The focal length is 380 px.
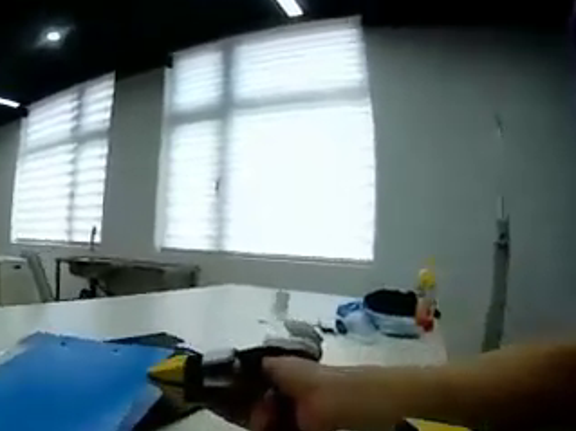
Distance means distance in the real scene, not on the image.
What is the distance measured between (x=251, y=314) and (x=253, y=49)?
7.718 ft

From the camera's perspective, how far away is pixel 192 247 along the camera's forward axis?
114.49 inches

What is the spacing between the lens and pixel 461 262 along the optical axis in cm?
217.2

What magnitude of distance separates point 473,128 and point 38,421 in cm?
254.8

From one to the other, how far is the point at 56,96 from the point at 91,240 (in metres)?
1.99

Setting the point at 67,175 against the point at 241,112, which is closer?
the point at 241,112

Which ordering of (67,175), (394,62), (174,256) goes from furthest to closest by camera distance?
1. (67,175)
2. (174,256)
3. (394,62)

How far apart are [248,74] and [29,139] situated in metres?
3.08

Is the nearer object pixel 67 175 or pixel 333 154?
pixel 333 154

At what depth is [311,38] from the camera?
2.72m

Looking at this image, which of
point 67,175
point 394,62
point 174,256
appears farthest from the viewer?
point 67,175

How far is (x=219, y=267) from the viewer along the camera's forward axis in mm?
2783

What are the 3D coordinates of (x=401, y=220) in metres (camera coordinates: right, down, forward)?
(0.727, 0.023, 2.348)

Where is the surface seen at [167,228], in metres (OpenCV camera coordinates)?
(-0.988, 0.100, 3.012)

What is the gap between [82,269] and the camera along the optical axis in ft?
9.31

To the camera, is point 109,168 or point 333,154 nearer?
point 333,154

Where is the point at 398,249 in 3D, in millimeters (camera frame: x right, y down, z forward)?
(704, 200, 2339)

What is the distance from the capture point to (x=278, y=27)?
9.283ft

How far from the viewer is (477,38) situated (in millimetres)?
2241

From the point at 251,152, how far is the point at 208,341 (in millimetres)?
2118

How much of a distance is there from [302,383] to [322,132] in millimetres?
2401

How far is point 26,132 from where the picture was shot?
3981 mm

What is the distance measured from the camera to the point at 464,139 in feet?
7.34
